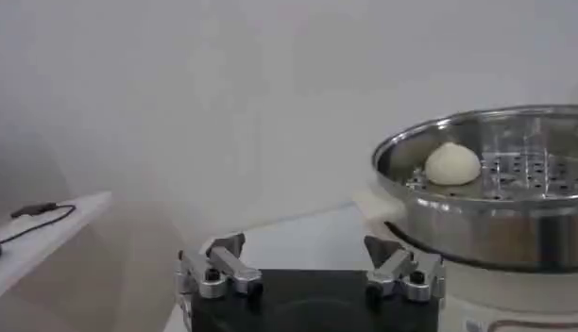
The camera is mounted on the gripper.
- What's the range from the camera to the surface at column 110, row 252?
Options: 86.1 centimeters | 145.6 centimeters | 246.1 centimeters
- 86.1 centimeters
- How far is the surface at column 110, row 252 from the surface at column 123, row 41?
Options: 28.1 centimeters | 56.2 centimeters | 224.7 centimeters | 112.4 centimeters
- 56.2 centimeters
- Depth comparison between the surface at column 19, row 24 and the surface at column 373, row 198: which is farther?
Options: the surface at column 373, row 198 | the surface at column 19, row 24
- the surface at column 19, row 24
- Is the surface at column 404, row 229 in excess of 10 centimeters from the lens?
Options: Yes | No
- Yes
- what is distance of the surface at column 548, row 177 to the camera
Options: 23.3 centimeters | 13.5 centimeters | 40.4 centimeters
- 40.4 centimeters
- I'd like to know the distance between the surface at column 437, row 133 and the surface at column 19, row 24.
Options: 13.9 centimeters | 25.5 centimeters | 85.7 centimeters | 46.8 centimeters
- 85.7 centimeters
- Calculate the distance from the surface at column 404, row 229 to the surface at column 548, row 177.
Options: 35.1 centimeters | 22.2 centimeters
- 22.2 centimeters
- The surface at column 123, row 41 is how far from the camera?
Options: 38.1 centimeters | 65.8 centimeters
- 65.8 centimeters
